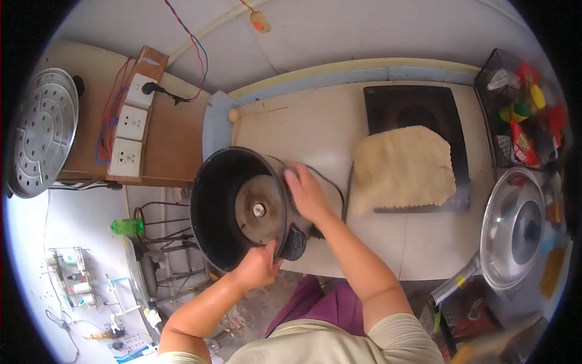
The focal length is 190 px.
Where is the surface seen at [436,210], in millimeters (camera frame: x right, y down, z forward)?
(362, 45, 372)

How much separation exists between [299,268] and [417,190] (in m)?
0.410

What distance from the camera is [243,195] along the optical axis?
0.522m

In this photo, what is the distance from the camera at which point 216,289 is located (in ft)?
0.962

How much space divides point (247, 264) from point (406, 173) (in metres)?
0.385

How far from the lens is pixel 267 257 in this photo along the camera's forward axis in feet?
1.052

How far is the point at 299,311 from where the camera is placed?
49.8cm

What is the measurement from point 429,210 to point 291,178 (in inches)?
13.97

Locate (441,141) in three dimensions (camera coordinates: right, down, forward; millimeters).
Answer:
(342, -118, 319)

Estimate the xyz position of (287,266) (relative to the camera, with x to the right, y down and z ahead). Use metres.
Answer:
(-0.021, 0.236, 0.561)

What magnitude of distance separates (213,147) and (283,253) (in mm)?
454

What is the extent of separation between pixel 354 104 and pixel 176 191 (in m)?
1.364

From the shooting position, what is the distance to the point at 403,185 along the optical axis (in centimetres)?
37.0

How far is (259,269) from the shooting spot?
0.313 metres

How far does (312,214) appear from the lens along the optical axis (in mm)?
331

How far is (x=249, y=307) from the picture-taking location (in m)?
1.474

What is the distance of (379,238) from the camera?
1.602ft

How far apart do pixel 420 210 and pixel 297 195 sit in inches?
12.24
